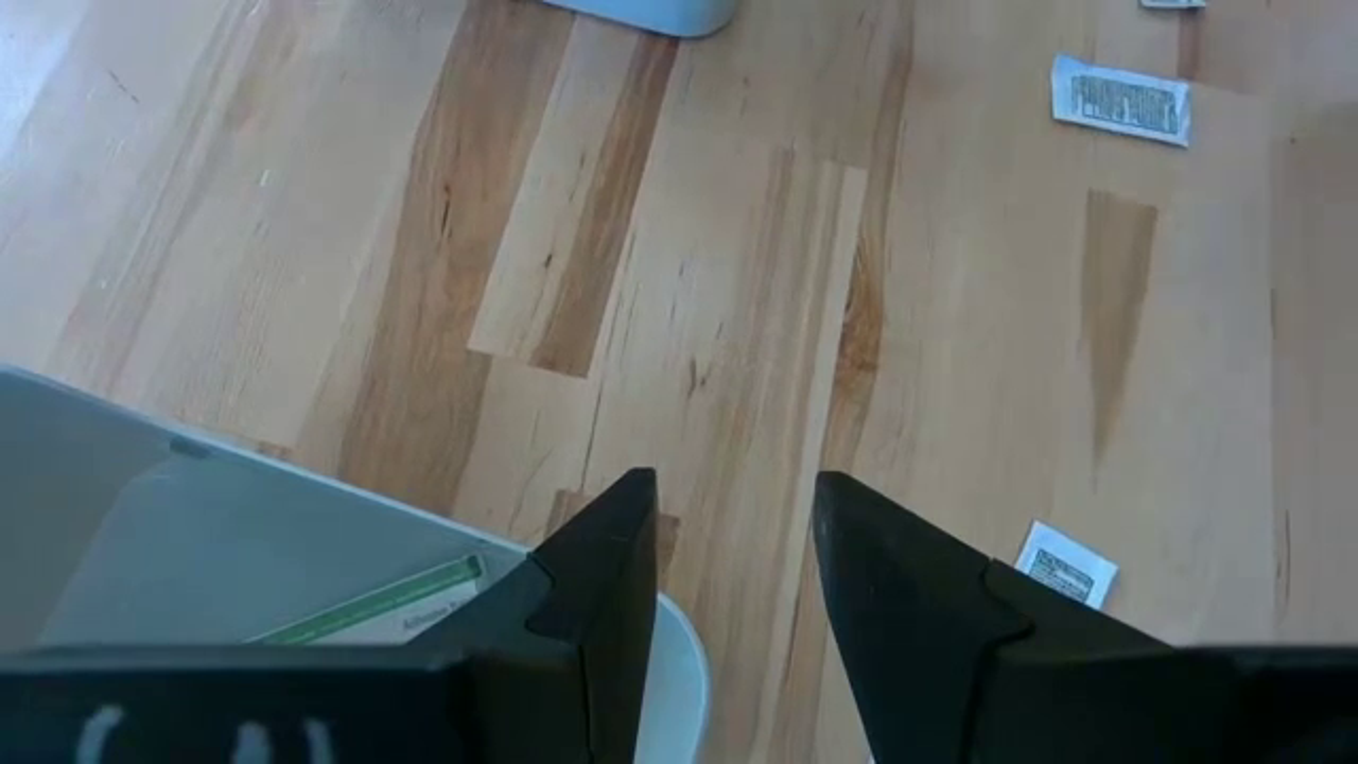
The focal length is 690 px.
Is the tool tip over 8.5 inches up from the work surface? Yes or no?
no

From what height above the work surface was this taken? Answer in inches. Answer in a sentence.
The lens's height over the work surface is 9.4 inches.

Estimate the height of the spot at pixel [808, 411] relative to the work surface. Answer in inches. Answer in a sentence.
Relative to the work surface, the height of the spot at pixel [808, 411] is 0.0 inches.

